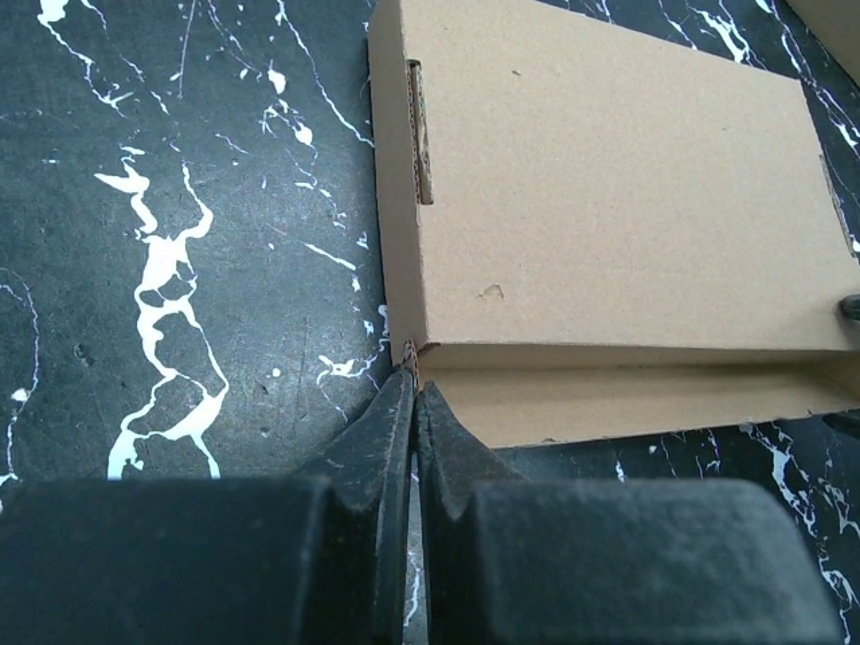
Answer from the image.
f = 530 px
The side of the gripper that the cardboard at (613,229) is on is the right.
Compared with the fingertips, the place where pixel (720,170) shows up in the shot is higher.
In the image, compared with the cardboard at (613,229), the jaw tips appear lower.
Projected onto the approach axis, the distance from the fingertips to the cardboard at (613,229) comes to 5.3 cm.
